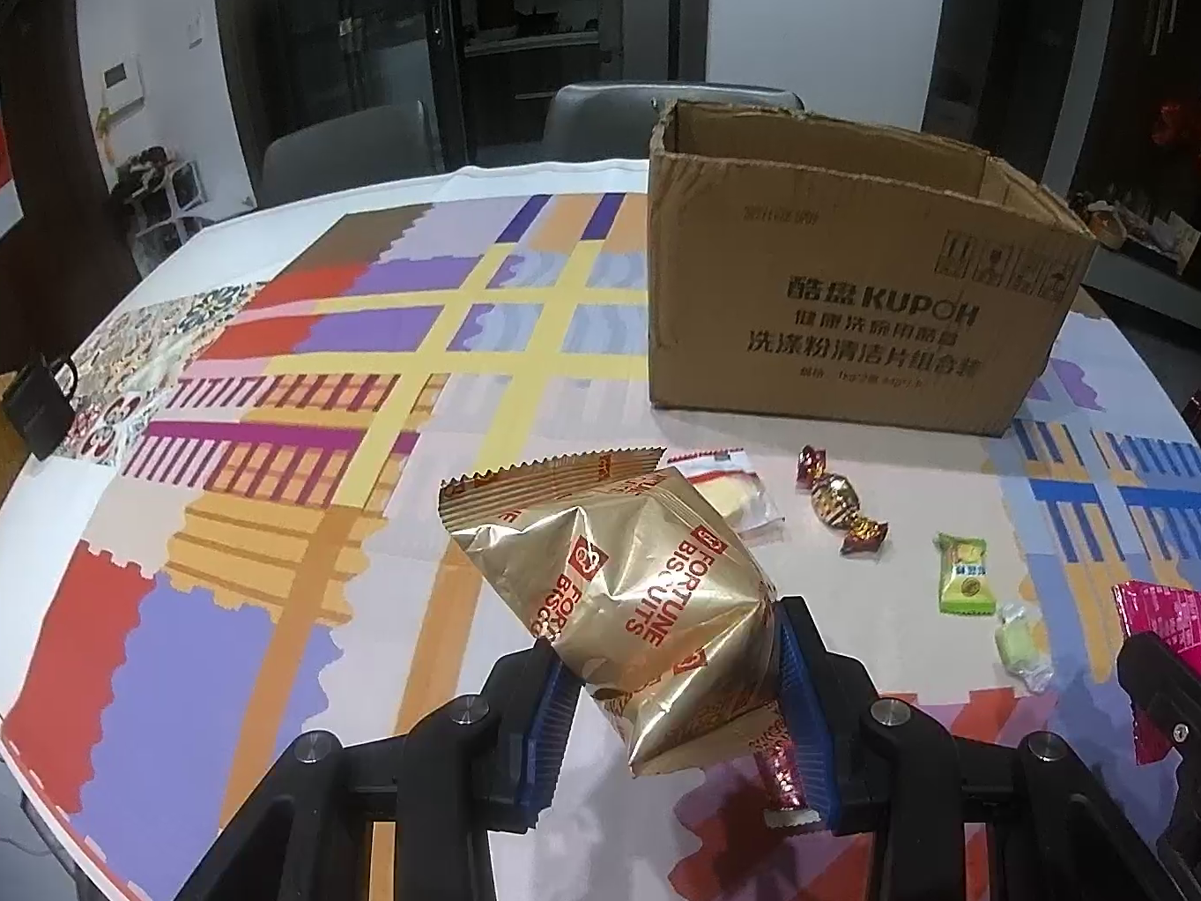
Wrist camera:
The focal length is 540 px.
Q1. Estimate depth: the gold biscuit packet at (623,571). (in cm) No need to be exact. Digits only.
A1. 9

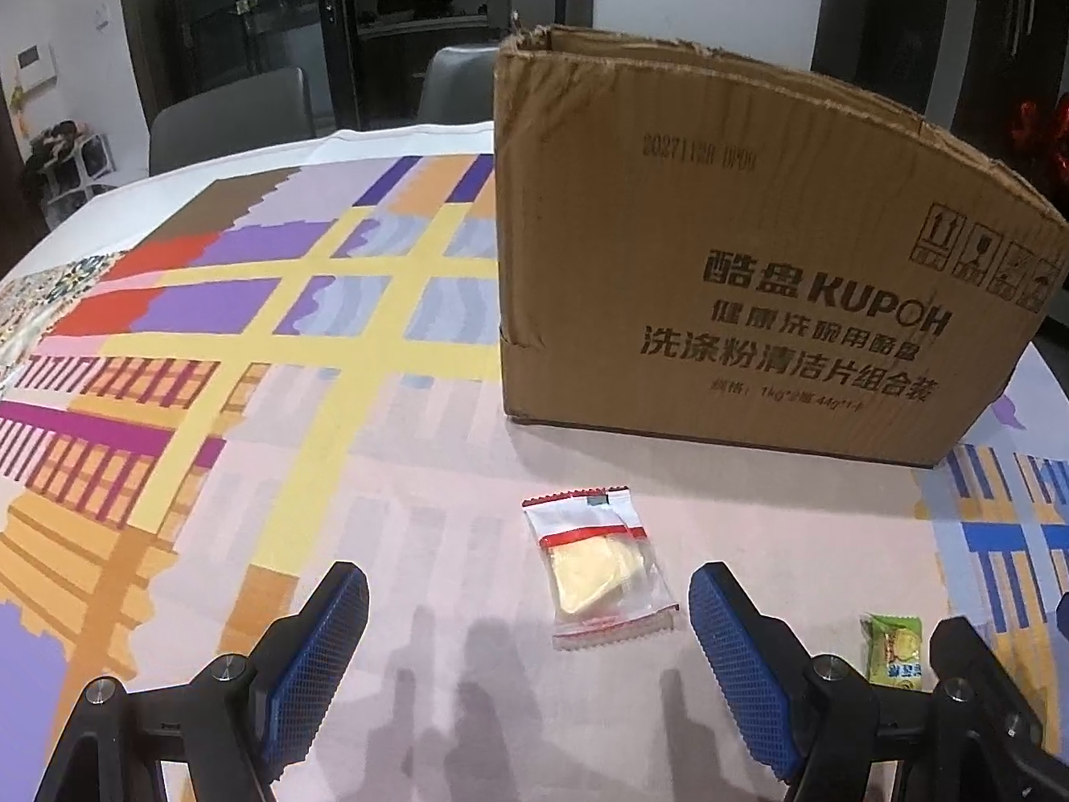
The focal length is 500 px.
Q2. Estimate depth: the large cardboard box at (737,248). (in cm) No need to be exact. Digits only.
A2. 13

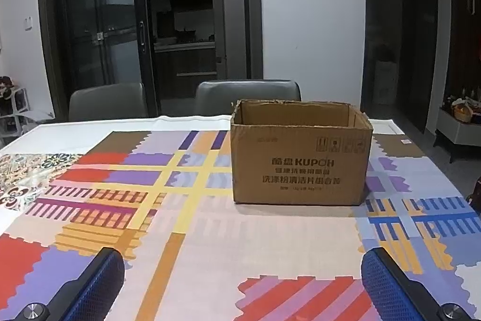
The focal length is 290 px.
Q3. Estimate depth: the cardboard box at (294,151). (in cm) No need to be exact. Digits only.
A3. 46

